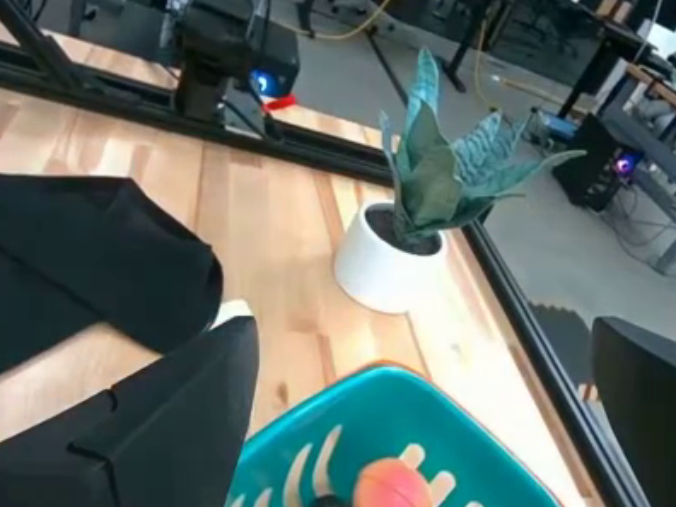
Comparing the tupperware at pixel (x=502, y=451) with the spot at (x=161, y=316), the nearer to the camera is the tupperware at pixel (x=502, y=451).
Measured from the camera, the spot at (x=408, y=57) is 171.9 in away.
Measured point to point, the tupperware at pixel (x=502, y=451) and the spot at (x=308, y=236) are 13.0 in apart.
